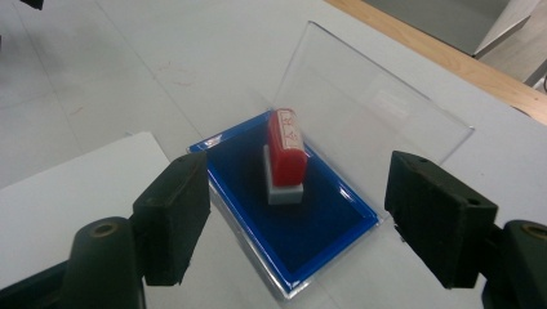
Tell me the distance from the viewpoint to the point at x=70, y=128. Answer in cm. No need to be exact. Digits only.
25

Does the stamp at x=284, y=155 appear deeper in the image than the point at x=308, y=49?
no

Does the camera see the point at x=14, y=165 from a shorter distance than the point at x=348, y=13?
yes

Quick one: depth of the point at x=280, y=79 in cm? No need to be exact. Digits only.
31

What's the z-distance of the point at x=267, y=156 from the camera in cm? No need to be exact. Digits only.
21

40 cm: is the point at x=279, y=286 farther than that from the camera?
no

What's the straight distance from the point at x=280, y=79 over to the stamp at x=284, y=155 in cm? No need to be exact. Digits only.
17

